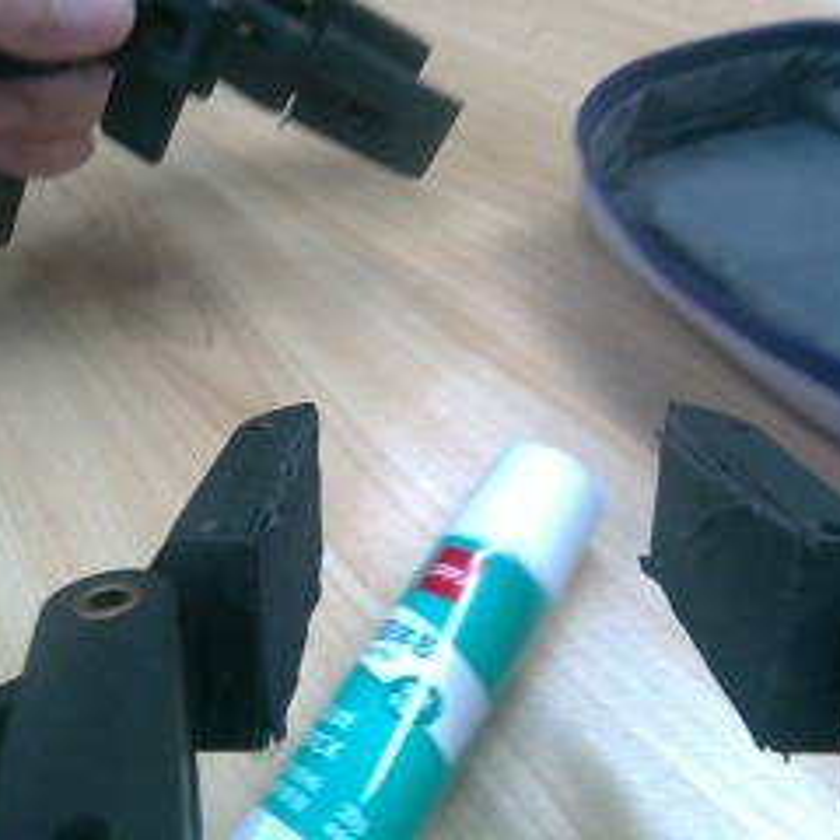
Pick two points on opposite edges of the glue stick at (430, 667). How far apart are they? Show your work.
Physical span ~ 2.3 cm
Edges: (379, 632), (491, 710)
Apparent span = sqrt((491 - 379)**2 + (710 - 632)**2) = 136 px
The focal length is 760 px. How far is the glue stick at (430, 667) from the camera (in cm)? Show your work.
Depth = focal length * physical span / apparent span = 760 * 2.3 / 136 = 12.9 cm
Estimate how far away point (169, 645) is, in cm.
6.1
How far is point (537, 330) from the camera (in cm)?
21.2
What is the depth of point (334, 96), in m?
0.186
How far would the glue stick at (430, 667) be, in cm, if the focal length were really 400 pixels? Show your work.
Depth = focal length * physical span / apparent span = 400 * 2.3 / 136 = 6.8 cm
